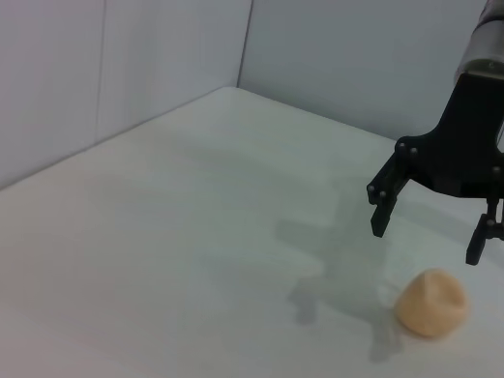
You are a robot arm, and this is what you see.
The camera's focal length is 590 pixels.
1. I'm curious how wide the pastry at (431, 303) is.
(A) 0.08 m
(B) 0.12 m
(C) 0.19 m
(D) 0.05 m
D
